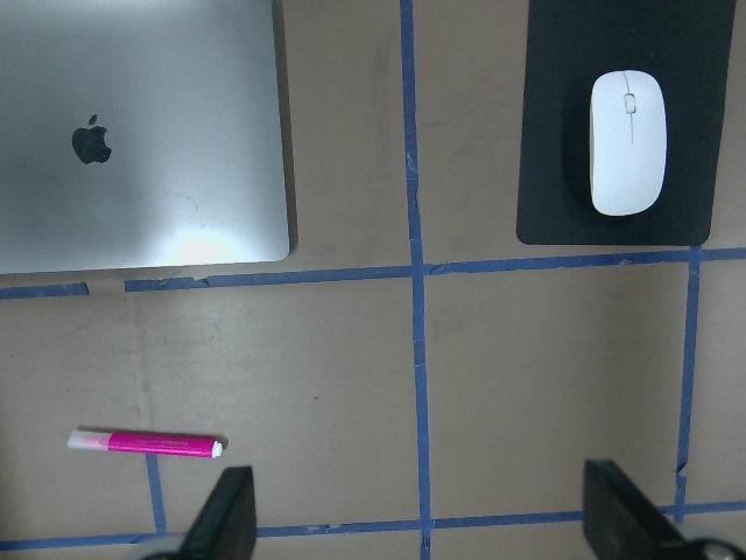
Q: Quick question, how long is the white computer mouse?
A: approx. 112 millimeters
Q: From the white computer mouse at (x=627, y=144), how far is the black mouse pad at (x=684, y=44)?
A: approx. 99 millimeters
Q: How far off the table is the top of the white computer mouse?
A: approx. 27 millimeters
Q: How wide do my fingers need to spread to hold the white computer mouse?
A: approx. 60 millimeters
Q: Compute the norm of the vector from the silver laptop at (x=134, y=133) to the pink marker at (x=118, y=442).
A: approx. 269 millimeters
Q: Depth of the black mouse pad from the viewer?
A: approx. 432 millimeters
